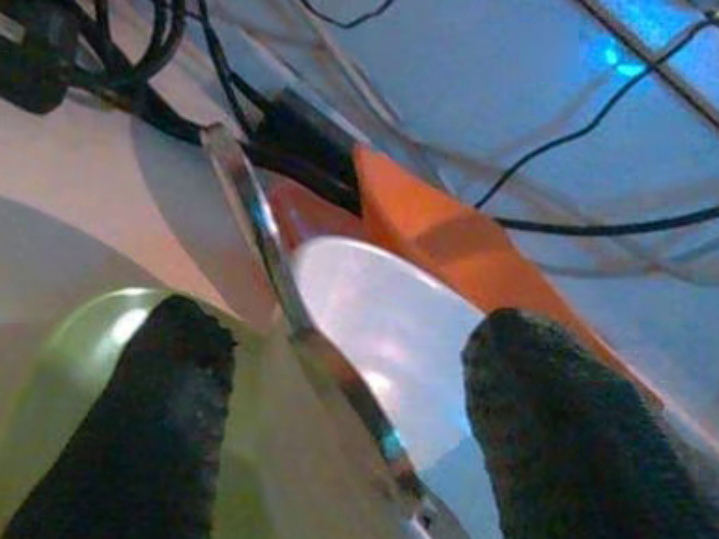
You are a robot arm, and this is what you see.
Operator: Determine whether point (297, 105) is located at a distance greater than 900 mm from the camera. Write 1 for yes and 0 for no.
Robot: 0
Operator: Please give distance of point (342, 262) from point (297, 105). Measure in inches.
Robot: 12.7 in.
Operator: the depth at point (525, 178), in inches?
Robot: 21.5 in.
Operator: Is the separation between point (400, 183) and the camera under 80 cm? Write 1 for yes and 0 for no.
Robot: 1
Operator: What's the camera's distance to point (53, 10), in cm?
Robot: 30.8 cm.
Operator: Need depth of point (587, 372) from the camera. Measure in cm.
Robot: 8.5 cm.
